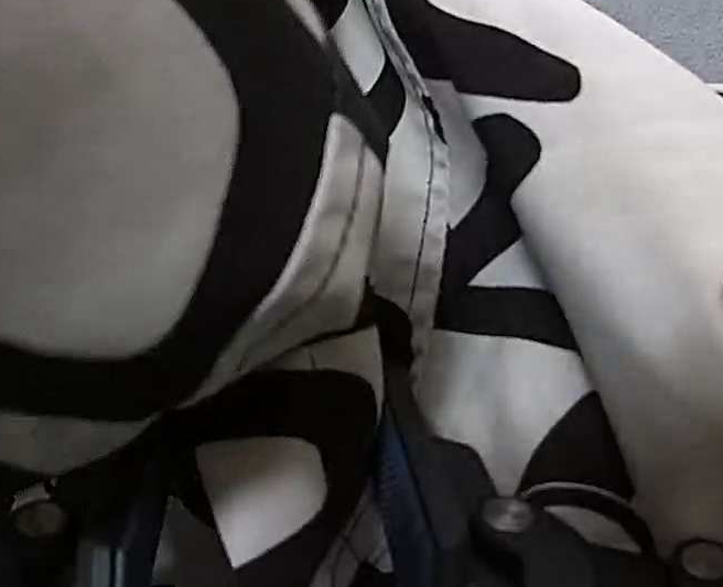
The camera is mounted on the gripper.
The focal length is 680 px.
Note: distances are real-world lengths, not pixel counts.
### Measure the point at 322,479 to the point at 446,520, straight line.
2.2 centimeters

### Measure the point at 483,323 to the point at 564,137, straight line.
3.7 centimeters

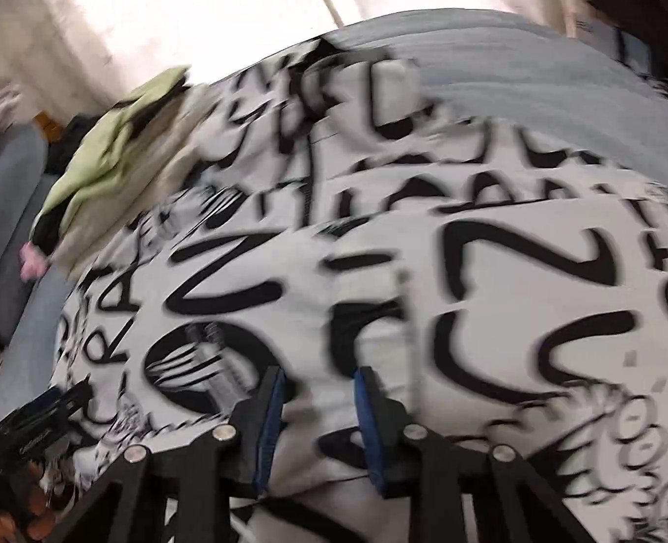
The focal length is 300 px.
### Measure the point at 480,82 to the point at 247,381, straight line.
38.0 centimeters

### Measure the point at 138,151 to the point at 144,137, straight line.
2.5 centimeters

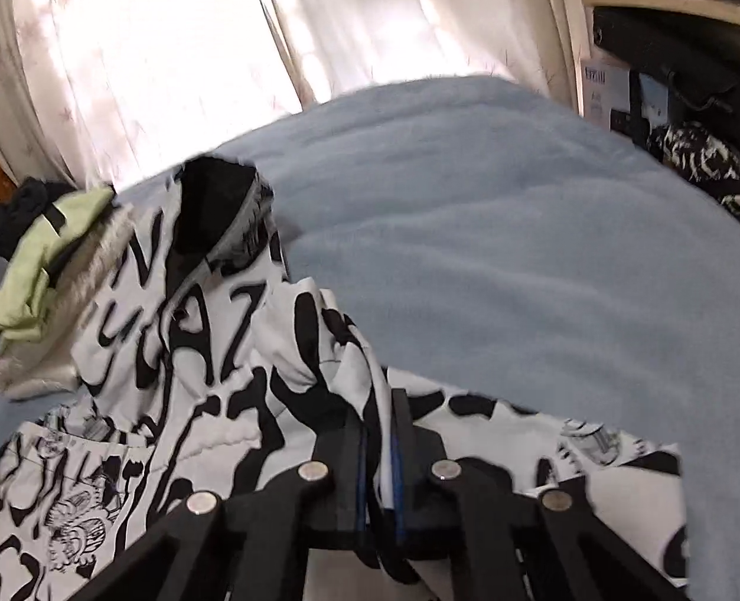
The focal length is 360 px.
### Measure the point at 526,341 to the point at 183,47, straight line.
123.3 centimeters

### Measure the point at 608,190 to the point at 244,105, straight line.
106.5 centimeters

